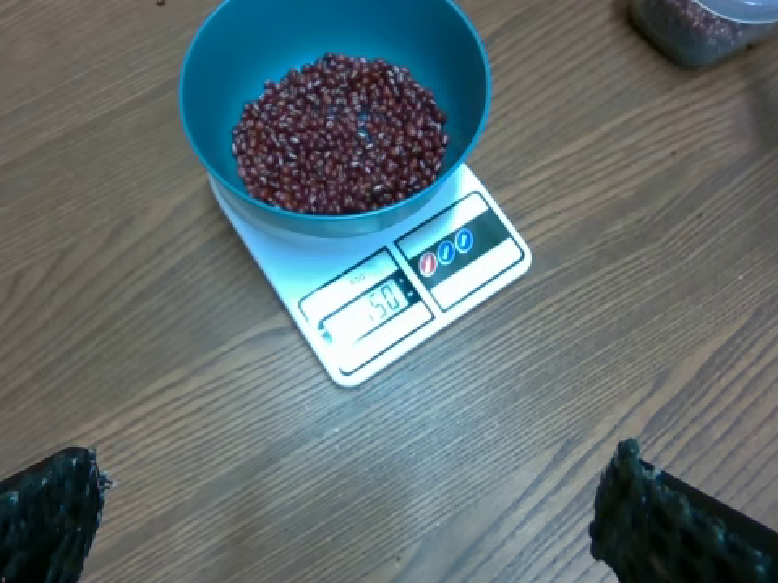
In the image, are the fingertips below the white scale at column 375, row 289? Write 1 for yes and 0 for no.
1.
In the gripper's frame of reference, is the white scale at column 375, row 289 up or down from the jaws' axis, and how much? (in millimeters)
For the arm to point straight at the white scale at column 375, row 289, its up/down shift in gripper coordinates is 72 mm down.
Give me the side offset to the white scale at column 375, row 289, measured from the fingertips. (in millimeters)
12 mm to the right to line up with the white scale at column 375, row 289.
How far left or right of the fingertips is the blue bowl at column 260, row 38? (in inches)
Best guess: 2.4 in to the left.
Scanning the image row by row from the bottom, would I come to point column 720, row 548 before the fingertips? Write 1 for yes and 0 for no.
1.
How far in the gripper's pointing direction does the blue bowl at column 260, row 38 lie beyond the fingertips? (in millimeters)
296 mm from the fingertips.
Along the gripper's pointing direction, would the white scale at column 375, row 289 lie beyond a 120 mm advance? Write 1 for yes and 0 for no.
1
